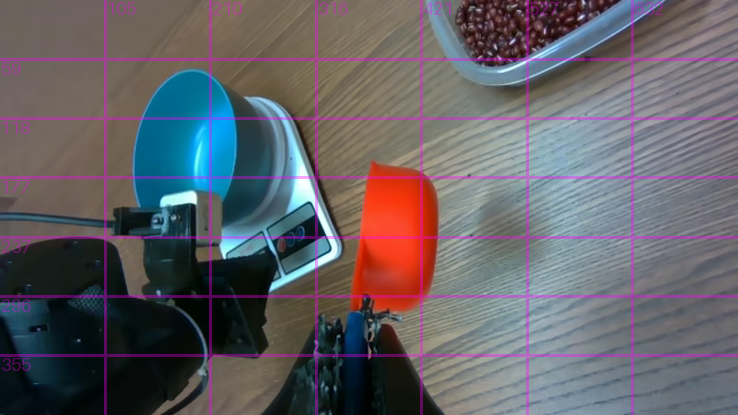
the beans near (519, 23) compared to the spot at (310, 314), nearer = The beans near (519, 23).
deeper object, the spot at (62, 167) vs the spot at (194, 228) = The spot at (62, 167).
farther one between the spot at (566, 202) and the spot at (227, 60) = The spot at (227, 60).
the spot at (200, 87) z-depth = 0.378 meters.
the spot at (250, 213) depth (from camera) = 0.387 meters.
